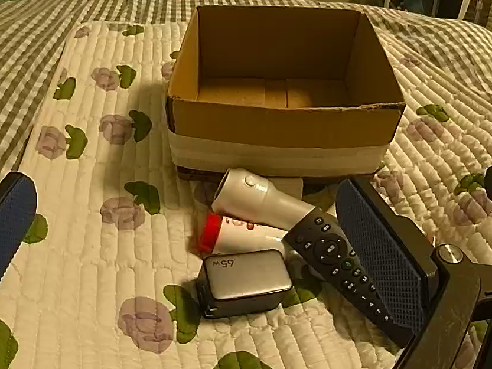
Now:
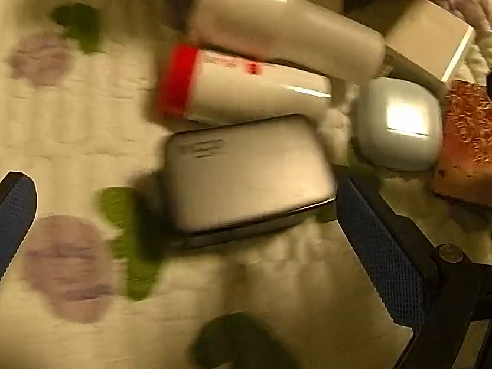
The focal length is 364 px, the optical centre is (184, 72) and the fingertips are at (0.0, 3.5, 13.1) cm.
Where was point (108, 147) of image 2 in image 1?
[167, 265]
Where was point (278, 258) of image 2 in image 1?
[262, 324]
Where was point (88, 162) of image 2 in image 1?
[155, 272]
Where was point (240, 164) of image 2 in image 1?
[243, 271]
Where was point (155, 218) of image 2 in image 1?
[194, 303]
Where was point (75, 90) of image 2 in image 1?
[145, 233]
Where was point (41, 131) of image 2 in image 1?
[126, 254]
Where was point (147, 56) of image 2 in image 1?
[188, 218]
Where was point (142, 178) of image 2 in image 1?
[186, 282]
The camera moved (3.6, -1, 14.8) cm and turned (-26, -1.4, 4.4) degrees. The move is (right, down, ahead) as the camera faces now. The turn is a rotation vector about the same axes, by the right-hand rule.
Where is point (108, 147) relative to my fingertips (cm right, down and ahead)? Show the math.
Match in image 1: (167, 265)
Lens distortion: significant, but it mostly cancels in the depth
Corrected for the turn = (167, 265) rotated by (26, 1.4, -4.4) degrees = (185, 85)
Parallax in x = 185 - 108 = 77 px
Pixels from centre = 185 - 184 = 1 px
Depth = (focal length * move right - pixels from centre * move ahead) / parallax = (364 * 3.6 - 1 * 14.8) / 77 = (1310.4 - 14.8) / 77 = 1295.6 / 77 = 16.8 cm
Right of the camera = (x - centre x) * depth / focal length = (108 - 184) * 16.8 / 364 = -3.5 cm
Down from the camera = (y - centre y) * depth / focal length = (147 - 72) * 16.8 / 364 = 3.5 cm
From the fingertips = (right, down, depth) - fingertips = (-3.5, 3.5, 16.8) - (0.0, 3.5, 13.1) = (-3.5, 0.0, 3.7) cm
Between the fingers? no
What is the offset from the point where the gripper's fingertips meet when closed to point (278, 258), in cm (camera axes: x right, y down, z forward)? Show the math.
Match in image 1: (262, 324)
Lens distortion: too large to triangulate
Depth by eye ~ 13.8 cm
Right of the camera ~ 4.0 cm
Down from the camera ~ 7.9 cm
From the fingertips = (right, down, depth) - fingertips = (4.0, 7.9, 13.8) - (0.0, 3.5, 13.1) = (4.0, 4.4, 0.7) cm
Between the fingers? no
